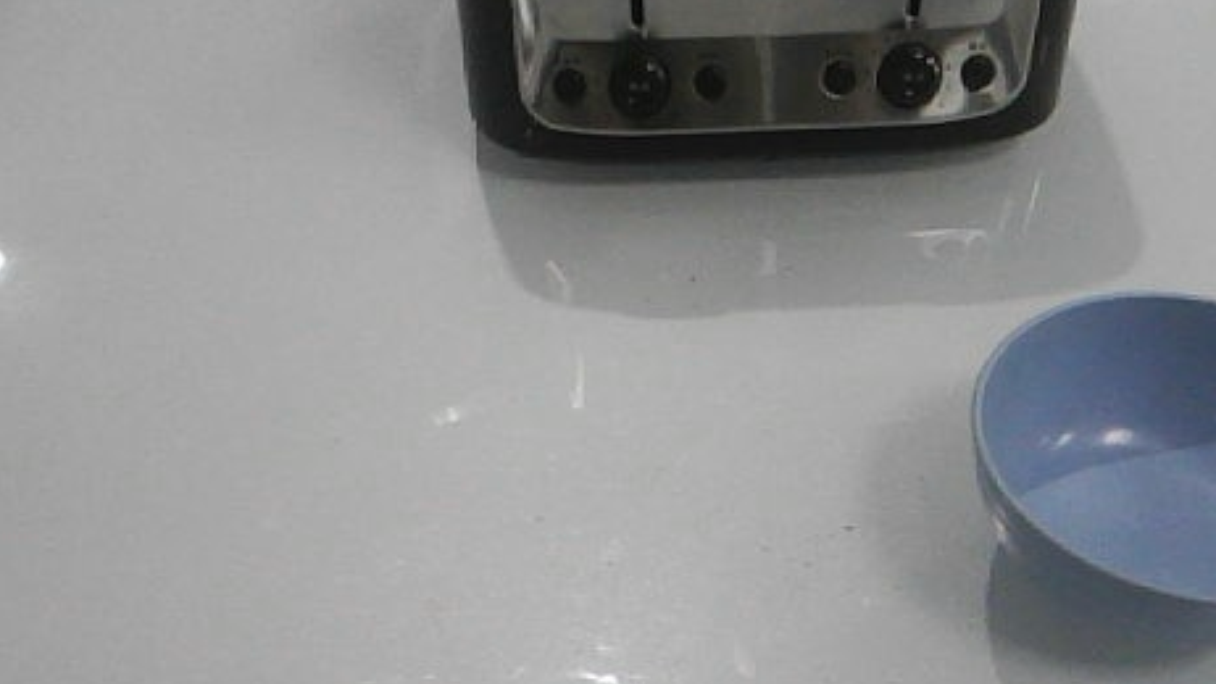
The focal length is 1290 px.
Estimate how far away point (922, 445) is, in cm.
48.2
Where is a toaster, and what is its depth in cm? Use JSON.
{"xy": [598, 48], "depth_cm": 54.5}
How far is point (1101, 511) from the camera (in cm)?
45.7
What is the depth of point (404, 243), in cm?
56.0
